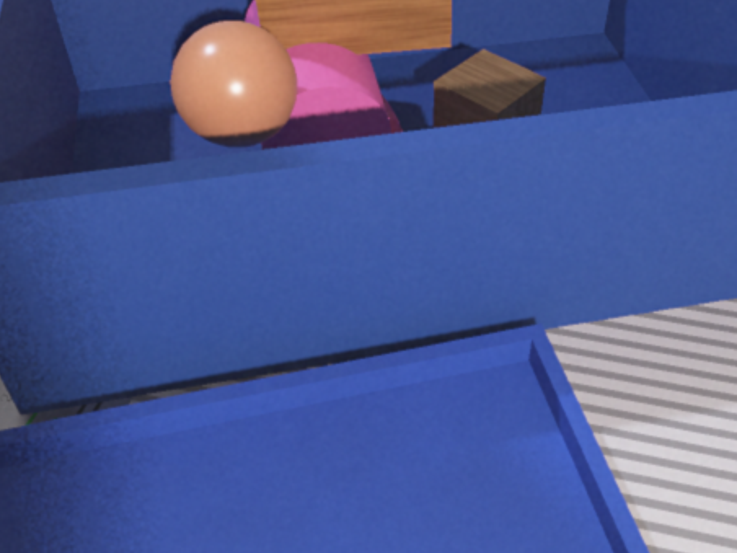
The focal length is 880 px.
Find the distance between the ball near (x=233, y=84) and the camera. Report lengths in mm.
Roughly 372 mm from the viewpoint.
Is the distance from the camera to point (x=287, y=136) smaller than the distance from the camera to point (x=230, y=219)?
no
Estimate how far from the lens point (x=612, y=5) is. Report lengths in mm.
Depth: 579 mm.
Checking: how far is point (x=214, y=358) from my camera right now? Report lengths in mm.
About 394 mm from the camera.
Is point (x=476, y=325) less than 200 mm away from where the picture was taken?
no
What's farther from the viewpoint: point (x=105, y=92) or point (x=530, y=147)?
It would be point (x=105, y=92).
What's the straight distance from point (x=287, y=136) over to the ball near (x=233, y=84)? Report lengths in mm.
Estimated: 65 mm.
